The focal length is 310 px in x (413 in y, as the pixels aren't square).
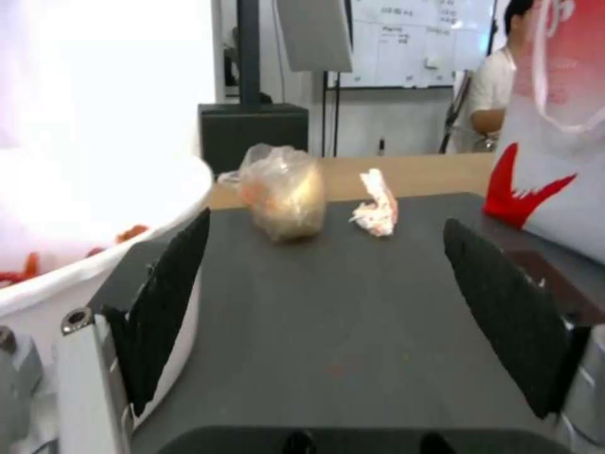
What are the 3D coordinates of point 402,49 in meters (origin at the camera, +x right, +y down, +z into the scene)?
(0.926, -1.244, 2.810)

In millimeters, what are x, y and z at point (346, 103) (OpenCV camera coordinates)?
(436, -935, 3025)

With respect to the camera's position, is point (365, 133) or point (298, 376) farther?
point (365, 133)

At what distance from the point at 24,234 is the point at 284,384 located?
23.0 centimetres

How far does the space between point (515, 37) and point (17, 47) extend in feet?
8.015

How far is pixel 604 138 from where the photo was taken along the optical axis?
28.7 centimetres

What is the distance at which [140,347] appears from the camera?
78 millimetres

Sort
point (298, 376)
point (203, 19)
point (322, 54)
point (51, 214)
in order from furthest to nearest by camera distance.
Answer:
point (322, 54) > point (203, 19) > point (51, 214) > point (298, 376)

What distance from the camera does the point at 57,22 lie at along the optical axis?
1.910ft

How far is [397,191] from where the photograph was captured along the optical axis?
1.724 ft

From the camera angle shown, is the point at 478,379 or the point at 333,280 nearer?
the point at 478,379

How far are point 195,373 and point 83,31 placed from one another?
25.40 inches

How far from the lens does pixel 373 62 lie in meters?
2.779

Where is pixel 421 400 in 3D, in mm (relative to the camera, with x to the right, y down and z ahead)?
(74, 80, 188)

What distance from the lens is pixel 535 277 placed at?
0.271 feet

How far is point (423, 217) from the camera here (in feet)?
1.399

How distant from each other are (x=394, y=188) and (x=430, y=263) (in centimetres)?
23.2

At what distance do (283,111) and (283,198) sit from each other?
258mm

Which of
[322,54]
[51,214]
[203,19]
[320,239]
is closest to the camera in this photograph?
[51,214]

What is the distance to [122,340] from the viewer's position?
2.84 inches

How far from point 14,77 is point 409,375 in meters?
0.806

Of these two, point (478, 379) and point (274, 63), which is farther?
point (274, 63)

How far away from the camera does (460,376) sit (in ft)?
0.665
